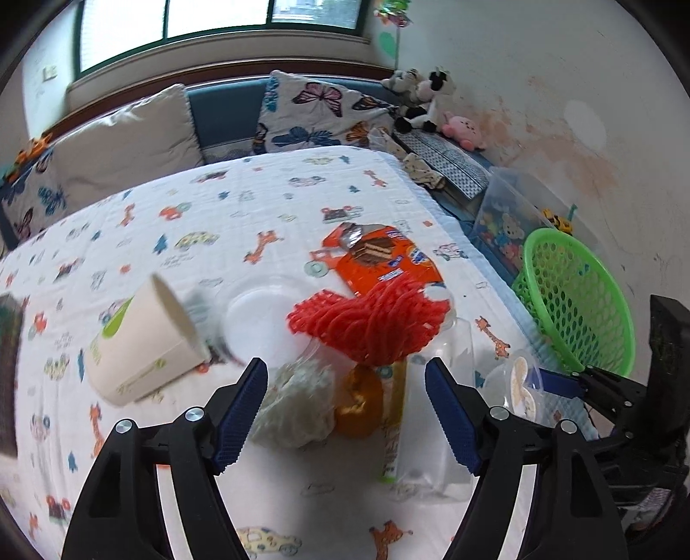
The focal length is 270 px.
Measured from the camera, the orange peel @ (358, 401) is 143 mm away.
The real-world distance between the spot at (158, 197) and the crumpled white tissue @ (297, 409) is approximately 357 mm.
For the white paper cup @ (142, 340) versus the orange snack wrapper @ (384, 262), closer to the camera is the white paper cup.
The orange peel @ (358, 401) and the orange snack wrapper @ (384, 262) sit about 138 mm from each other.
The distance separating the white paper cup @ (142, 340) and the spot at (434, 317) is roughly 174 mm.
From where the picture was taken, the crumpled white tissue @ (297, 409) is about 127 mm away.
